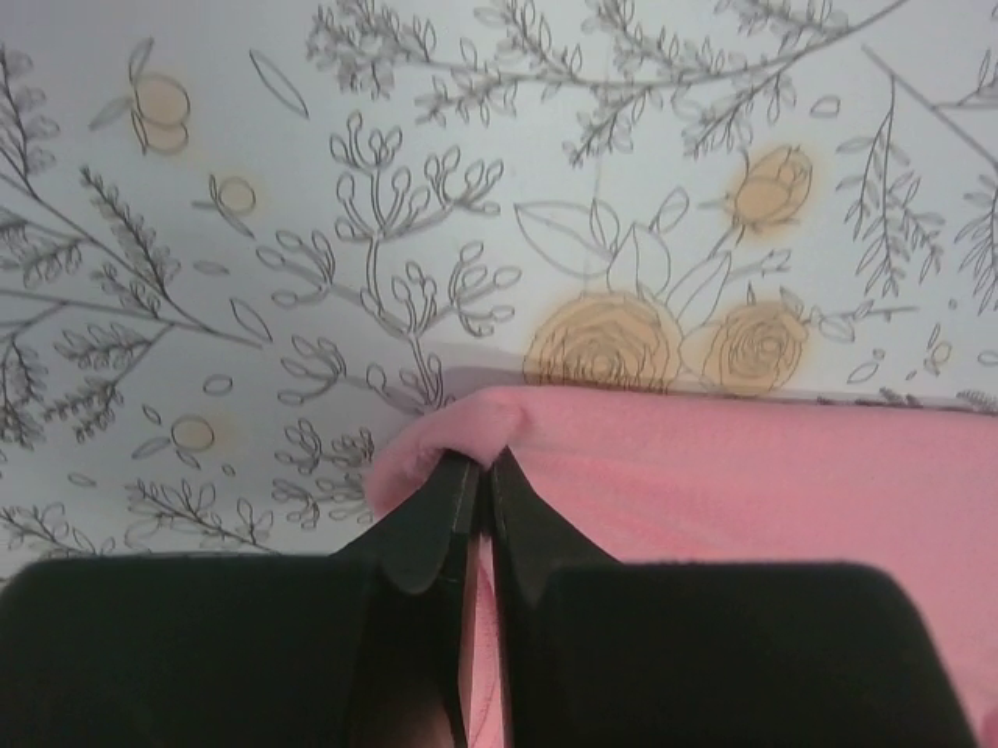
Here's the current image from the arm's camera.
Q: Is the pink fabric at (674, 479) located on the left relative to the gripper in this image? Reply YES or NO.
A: NO
